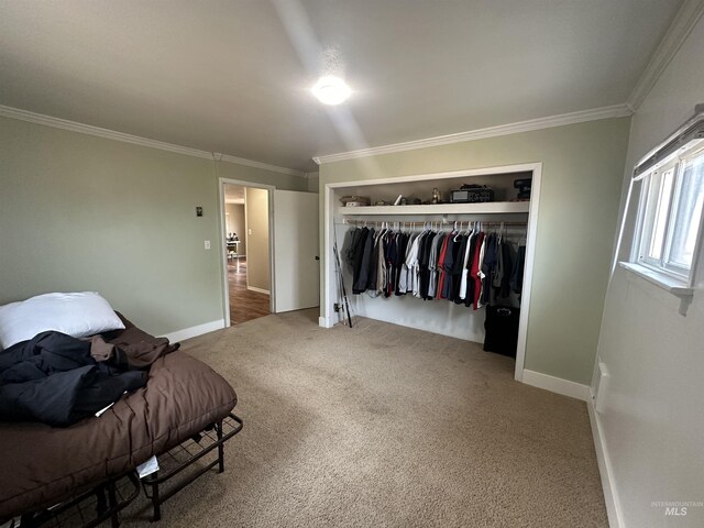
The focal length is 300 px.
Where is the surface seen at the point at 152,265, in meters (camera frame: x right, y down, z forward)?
(-2.18, 0.02, 3.22)

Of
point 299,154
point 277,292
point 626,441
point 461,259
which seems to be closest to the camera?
point 626,441

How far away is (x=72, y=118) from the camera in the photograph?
2.45 m

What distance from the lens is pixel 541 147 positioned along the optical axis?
237cm

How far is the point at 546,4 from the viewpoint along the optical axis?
1164 millimetres

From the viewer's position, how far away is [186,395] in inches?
55.2

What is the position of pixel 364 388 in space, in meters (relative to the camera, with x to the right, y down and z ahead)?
(0.11, 1.06, 2.51)

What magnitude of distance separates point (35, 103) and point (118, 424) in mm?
2481

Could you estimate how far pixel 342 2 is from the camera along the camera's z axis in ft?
3.80

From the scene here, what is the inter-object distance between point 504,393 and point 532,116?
2223mm

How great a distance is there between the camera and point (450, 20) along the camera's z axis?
4.11ft

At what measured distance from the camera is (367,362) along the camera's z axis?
117 inches

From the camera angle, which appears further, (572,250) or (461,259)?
(461,259)

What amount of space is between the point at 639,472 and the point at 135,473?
2.11 meters

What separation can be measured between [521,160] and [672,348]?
1.84m

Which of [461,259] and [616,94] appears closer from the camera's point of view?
[616,94]

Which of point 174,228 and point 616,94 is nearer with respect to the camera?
point 616,94

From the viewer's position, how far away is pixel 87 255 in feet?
9.02

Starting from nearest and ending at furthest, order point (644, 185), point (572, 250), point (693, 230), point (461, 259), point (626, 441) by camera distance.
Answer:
point (693, 230) < point (626, 441) < point (644, 185) < point (572, 250) < point (461, 259)

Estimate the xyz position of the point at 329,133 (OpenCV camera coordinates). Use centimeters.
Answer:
(-21, -124, 280)

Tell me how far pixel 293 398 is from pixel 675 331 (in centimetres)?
224

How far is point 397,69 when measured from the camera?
65.0 inches

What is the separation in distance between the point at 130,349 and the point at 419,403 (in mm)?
2020
